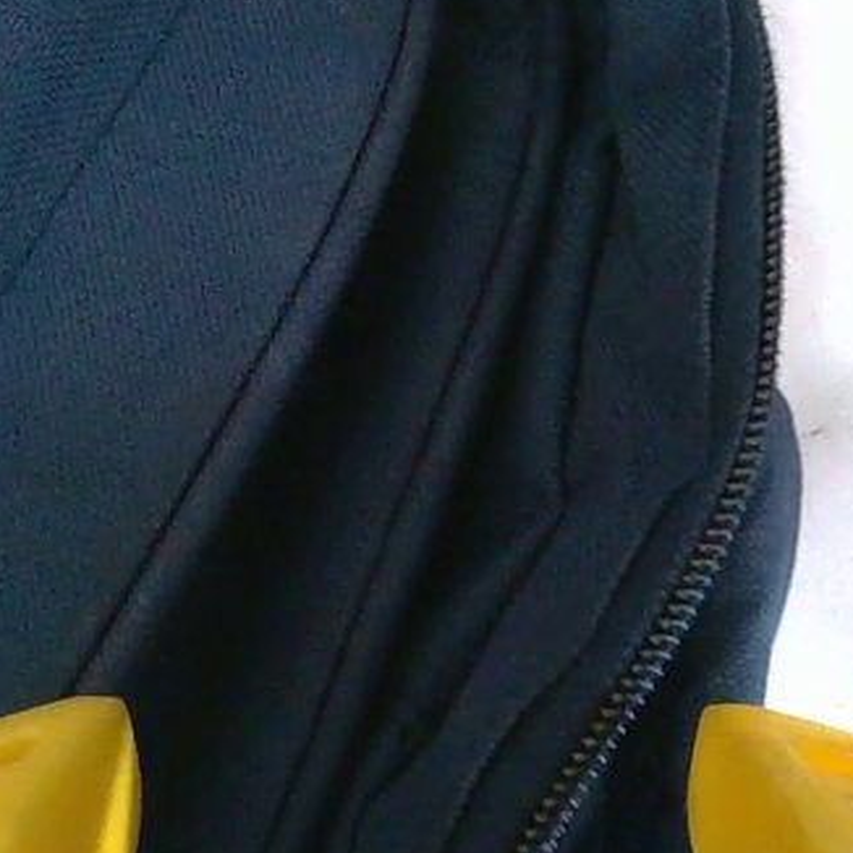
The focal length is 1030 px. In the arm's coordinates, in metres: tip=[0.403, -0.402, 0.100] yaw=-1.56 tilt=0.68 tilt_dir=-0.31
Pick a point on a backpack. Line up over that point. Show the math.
Backpack: pixel (181, 265)
Spot straight below the gripper: (374, 723)
Gap right in the picture ≈ -0.022 m
Gap up in the picture ≈ 0.049 m
Picture right, in the arm's axes = (cos(yaw), sin(yaw)) = (cos(-1.56), sin(-1.56)) = (0.011, -1.000)
Picture up, in the arm's axes = (-sin(yaw), cos(yaw)) = (1.000, 0.011)
Move = gap right * picture right + gap up * picture up = -0.022 * (0.011, -1.000) + 0.049 * (1.000, 0.011) = (0.049, 0.023) m
New position = tip + move = (0.403, -0.402) + (0.049, 0.023) = (0.452, -0.379) m
Distance to move = sqrt(0.049^2 + 0.023^2) = 0.054 m
Lined up to begin with (within 0.02 m)? 0.054 >= 0.02, so no
